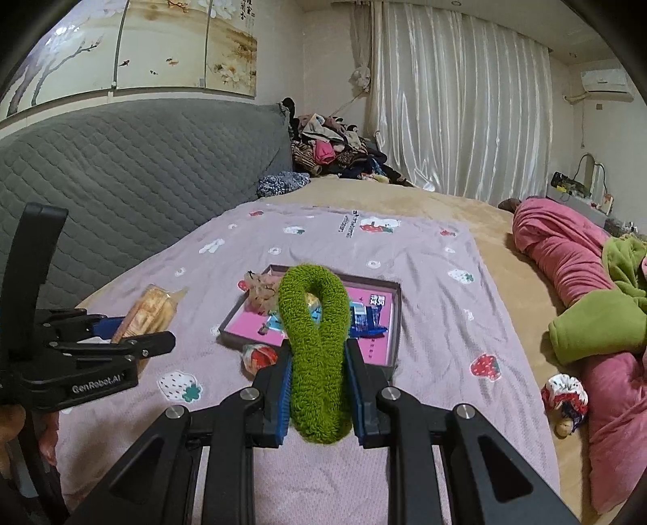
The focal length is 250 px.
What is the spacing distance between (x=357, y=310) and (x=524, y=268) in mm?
660

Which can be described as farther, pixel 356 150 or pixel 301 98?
pixel 301 98

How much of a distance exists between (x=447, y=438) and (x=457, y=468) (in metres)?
0.013

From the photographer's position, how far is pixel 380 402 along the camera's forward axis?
0.071 m

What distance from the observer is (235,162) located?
1.125 meters

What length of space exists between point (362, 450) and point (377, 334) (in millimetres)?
221

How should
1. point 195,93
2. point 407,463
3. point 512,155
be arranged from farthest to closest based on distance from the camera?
point 512,155 → point 195,93 → point 407,463

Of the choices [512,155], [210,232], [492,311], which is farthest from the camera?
[512,155]

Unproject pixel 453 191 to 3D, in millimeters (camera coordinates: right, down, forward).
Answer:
(1405, -968, 2251)

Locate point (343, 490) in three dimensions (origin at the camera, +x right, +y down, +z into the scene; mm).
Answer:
(25, 236, 208)

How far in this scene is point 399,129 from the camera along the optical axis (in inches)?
81.47

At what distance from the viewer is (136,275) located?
0.573m

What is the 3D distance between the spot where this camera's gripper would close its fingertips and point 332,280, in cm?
3.8

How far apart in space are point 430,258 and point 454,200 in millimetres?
925

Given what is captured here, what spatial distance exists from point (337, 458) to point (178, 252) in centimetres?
71.0

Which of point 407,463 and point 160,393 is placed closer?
point 407,463

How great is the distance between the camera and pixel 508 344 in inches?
15.06

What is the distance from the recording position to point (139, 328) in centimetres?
15.7

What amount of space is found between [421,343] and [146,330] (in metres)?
0.413

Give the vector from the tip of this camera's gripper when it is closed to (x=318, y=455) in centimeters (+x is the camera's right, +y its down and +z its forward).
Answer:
(-0.5, 17.3, 11.8)

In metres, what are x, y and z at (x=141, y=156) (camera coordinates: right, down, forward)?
(-0.629, -0.442, 0.613)

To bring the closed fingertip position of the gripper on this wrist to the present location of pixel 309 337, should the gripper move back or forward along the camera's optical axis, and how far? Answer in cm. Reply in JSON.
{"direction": "back", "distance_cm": 2.2}

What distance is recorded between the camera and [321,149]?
169.6cm

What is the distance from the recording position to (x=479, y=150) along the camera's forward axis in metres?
1.957

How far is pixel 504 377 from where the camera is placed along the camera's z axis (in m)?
0.318

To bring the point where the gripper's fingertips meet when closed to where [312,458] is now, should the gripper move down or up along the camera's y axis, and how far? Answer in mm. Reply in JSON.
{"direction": "down", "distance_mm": 175}

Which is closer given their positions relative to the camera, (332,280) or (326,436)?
(326,436)
